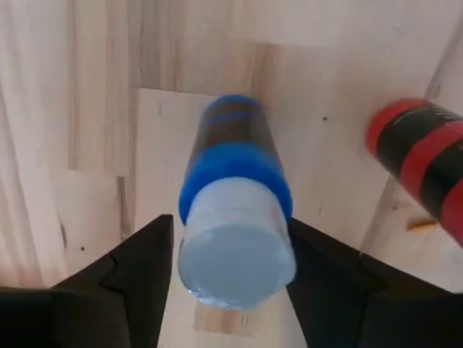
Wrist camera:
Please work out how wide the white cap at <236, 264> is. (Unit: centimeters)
2.4 centimeters.
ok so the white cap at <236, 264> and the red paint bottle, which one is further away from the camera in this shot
The red paint bottle.
